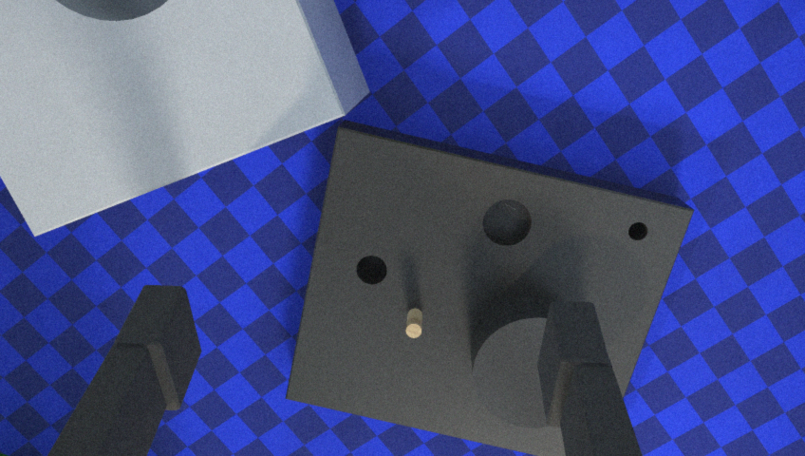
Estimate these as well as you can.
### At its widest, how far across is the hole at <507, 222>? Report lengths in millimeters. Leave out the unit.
13

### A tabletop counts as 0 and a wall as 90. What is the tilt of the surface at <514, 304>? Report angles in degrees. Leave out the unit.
90

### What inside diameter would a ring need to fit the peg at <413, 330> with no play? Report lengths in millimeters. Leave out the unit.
4

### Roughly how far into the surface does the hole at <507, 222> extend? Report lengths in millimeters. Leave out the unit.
5

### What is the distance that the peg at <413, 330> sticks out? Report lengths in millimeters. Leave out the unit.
10

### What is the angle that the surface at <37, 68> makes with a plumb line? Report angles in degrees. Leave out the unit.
90

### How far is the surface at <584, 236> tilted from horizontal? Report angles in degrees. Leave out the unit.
0

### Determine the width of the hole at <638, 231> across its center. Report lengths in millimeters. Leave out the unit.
5

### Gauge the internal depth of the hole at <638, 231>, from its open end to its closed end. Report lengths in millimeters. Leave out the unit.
8

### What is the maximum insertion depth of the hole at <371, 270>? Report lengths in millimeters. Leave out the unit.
9

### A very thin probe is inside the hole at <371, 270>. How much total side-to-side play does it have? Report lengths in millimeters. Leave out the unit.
9

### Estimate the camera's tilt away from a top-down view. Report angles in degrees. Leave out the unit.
18

